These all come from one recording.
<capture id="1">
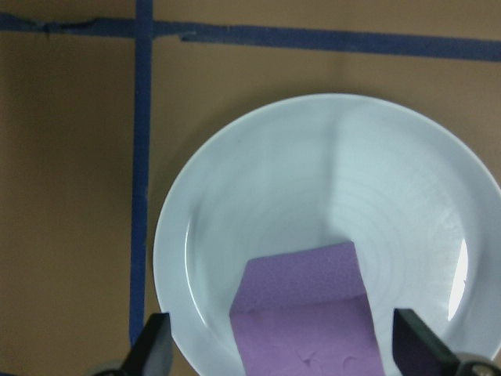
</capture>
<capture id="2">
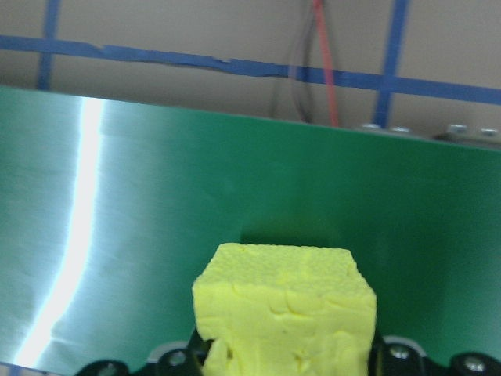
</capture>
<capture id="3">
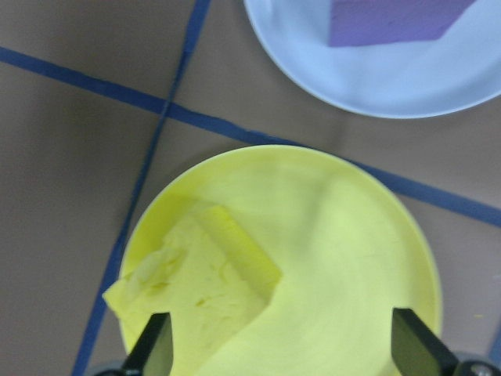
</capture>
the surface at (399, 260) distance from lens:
22.7 centimeters
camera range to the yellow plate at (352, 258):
23.4 centimeters
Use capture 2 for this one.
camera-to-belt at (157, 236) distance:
18.8 centimeters
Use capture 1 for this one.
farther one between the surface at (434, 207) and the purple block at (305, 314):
the surface at (434, 207)
